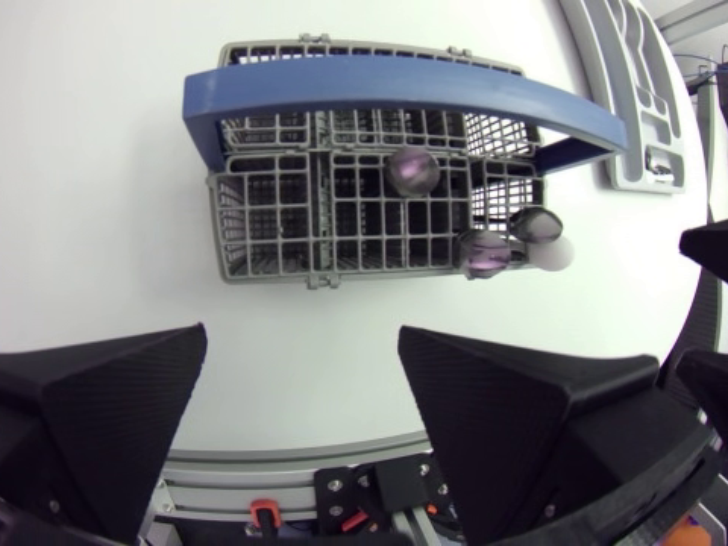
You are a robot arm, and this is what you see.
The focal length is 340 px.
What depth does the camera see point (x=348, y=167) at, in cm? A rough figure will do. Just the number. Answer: 19
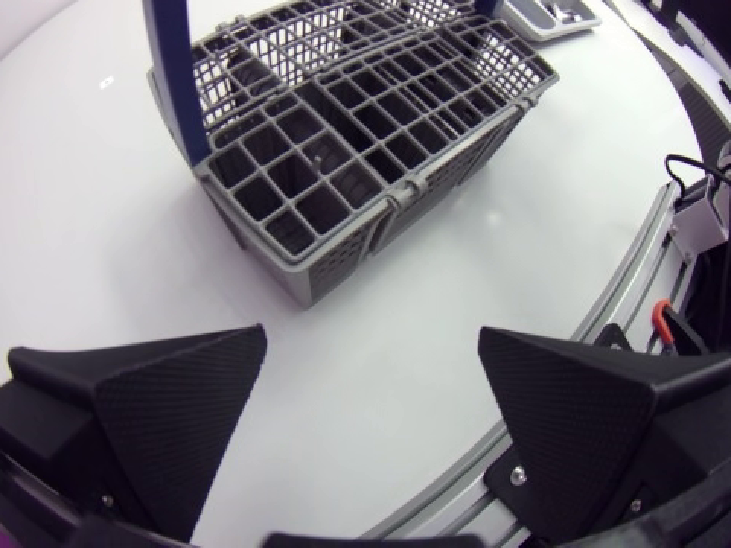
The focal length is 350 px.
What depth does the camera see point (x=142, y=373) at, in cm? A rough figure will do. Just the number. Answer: 5
